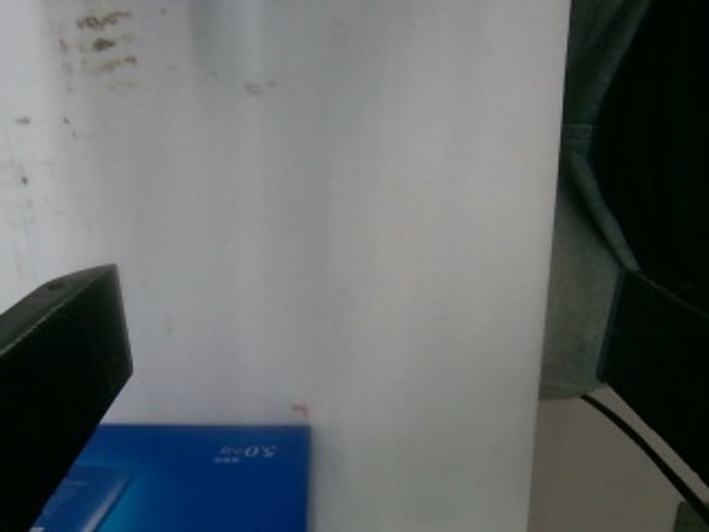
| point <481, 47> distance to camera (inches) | 10.0 |
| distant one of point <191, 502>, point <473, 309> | point <473, 309> |
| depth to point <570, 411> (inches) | 41.7 |
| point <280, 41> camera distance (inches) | 9.7 |
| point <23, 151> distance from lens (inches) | 9.8 |
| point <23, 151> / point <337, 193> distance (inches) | 6.9 |
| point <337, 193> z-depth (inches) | 10.5 |
